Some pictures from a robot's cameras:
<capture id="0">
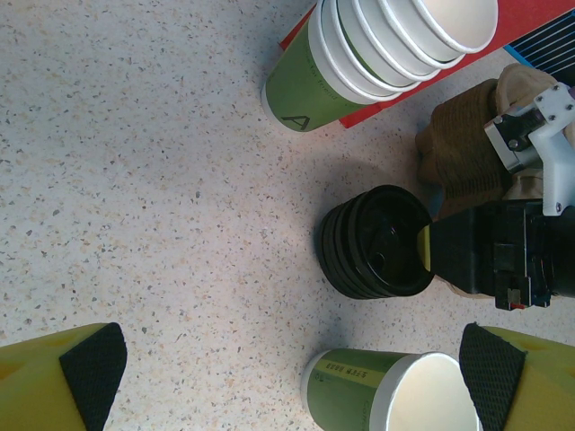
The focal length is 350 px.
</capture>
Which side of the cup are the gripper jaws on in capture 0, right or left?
Left
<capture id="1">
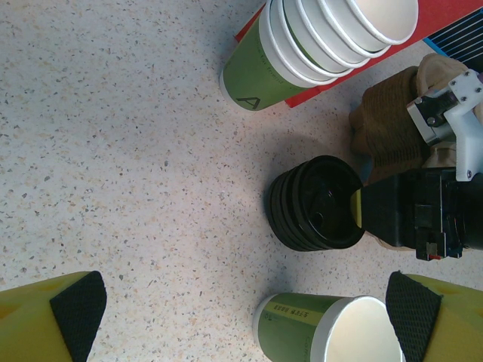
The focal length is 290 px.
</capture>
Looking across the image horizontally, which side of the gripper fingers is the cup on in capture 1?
Right
